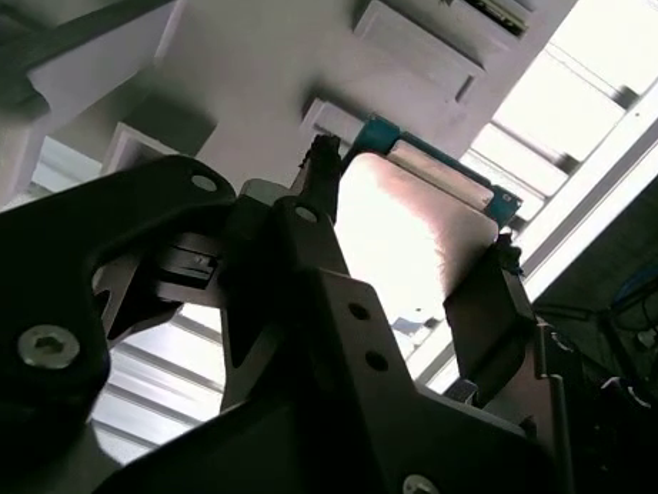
Input: Okay, the point at 408,273 versus the point at 337,26: which one's closer to the camera?
Output: point at 408,273
Input: For the log: distance between the cpu seen at 401,226 and the point at 481,79 in millimeters?
Output: 125
Input: Of the cpu seen at 401,226 and the point at 483,64, which one is farther from the camera?
Output: point at 483,64
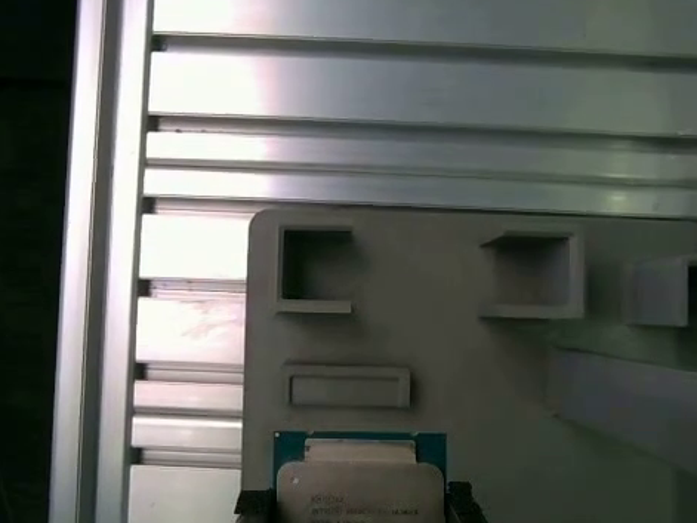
Input: Okay, the cpu seen at 358,516 versus the point at 672,382: which one's closer to the camera?
Output: cpu seen at 358,516
Input: For the log: distance between the cpu seen at 358,516 and the point at 296,202 in millimeters?
Output: 169
Input: Of the point at 471,40 and the point at 67,33, which one is farther from the camera?
Output: point at 67,33
